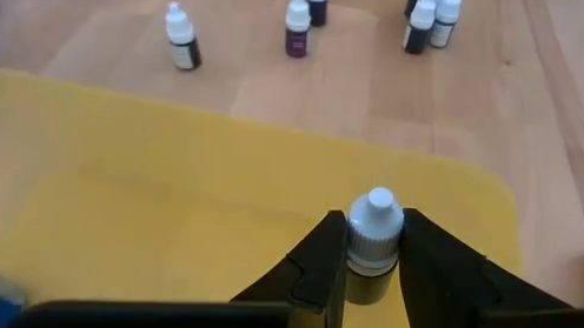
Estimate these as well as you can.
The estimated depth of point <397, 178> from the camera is 234 mm.
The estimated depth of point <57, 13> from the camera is 323 mm.
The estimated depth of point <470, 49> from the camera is 312 mm.
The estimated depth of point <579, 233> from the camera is 212 mm.
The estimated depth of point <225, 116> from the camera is 261 mm.
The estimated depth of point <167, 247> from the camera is 205 mm.
